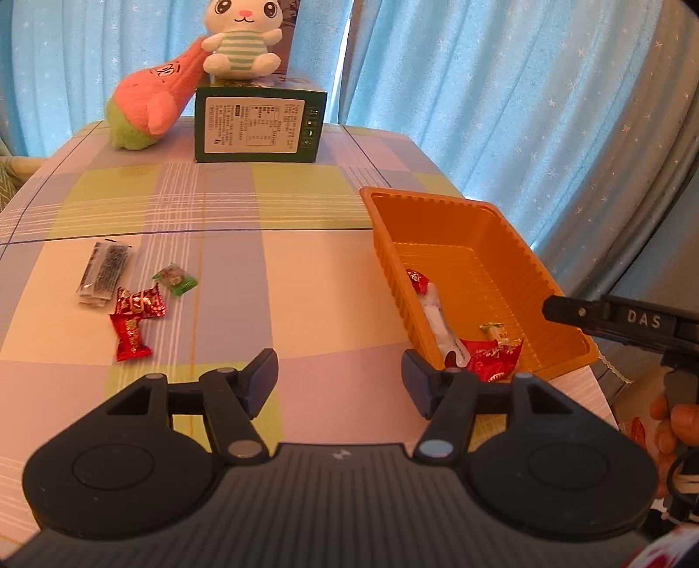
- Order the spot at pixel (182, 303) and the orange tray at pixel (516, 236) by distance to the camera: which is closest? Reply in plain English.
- Of the spot at pixel (182, 303) and the orange tray at pixel (516, 236), the lower depth value goes to the spot at pixel (182, 303).
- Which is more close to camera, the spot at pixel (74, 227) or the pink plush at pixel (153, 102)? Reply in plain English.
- Between the spot at pixel (74, 227) and the pink plush at pixel (153, 102), the one more in the foreground is the spot at pixel (74, 227).
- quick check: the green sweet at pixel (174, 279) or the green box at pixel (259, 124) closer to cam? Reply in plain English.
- Between the green sweet at pixel (174, 279) and the green box at pixel (259, 124), the one more in the foreground is the green sweet.
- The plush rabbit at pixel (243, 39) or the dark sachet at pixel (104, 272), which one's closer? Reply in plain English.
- Comparing the dark sachet at pixel (104, 272) and the plush rabbit at pixel (243, 39), the smaller distance from the camera belongs to the dark sachet.
